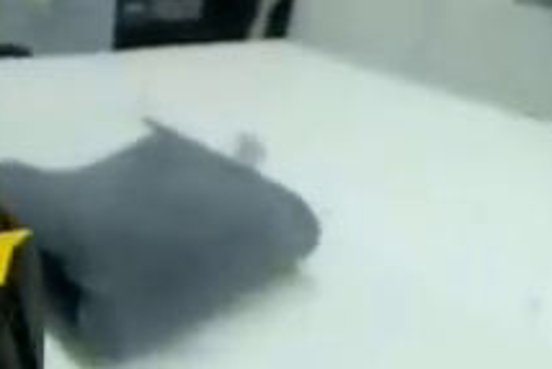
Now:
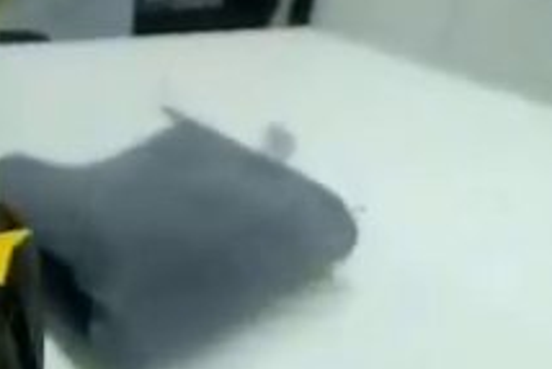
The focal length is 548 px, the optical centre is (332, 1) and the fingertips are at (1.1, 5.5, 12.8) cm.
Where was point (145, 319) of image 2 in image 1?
[128, 306]
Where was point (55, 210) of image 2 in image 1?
[47, 212]
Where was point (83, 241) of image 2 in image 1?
[72, 237]
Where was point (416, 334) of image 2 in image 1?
[380, 328]
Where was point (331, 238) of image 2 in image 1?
[295, 237]
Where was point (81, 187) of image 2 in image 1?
[70, 191]
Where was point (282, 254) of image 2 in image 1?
[251, 252]
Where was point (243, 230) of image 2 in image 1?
[222, 236]
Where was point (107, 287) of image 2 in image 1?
[96, 276]
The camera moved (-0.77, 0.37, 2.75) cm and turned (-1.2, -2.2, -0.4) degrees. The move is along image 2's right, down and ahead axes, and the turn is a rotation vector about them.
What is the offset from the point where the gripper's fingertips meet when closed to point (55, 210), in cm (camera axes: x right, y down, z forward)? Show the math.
Same point in image 1: (47, 212)
Lens distortion: too large to triangulate
Depth ≈ 24.2 cm
Right of the camera ≈ -14.3 cm
Down from the camera ≈ 10.8 cm
From the fingertips = (right, down, depth) − fingertips = (-14.3, 10.8, 24.2) − (1.1, 5.5, 12.8) = (-15.4, 5.3, 11.4) cm
Is that point where the fingertips would close? no
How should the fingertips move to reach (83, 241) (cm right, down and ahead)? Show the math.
Same point in image 1: (72, 237)
Lens distortion: too large to triangulate
Depth ≈ 22.7 cm
Right of the camera ≈ -12.0 cm
Down from the camera ≈ 11.6 cm
From the fingertips = (right, down, depth) − fingertips = (-12.0, 11.6, 22.7) − (1.1, 5.5, 12.8) = (-13.1, 6.1, 9.9) cm
Is that point where the fingertips would close? no
